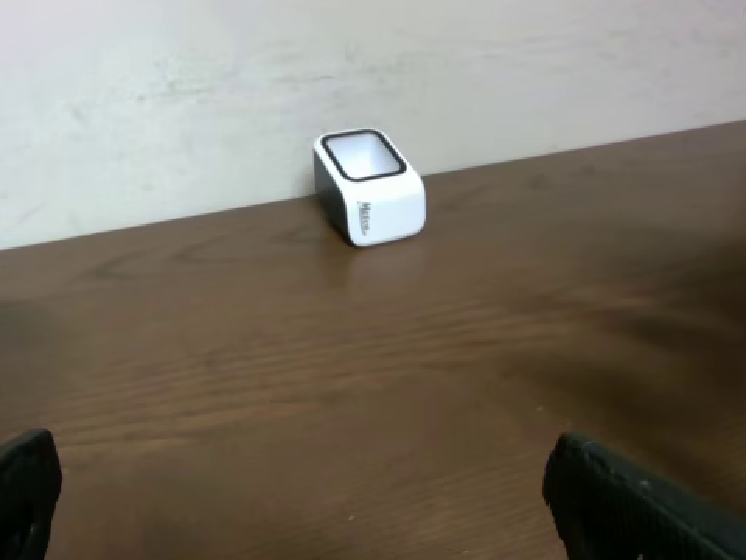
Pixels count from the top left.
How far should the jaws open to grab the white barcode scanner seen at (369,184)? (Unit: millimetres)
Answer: I'd say 107 mm.
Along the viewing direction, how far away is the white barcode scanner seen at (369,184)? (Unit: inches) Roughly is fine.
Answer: Approximately 20 in.
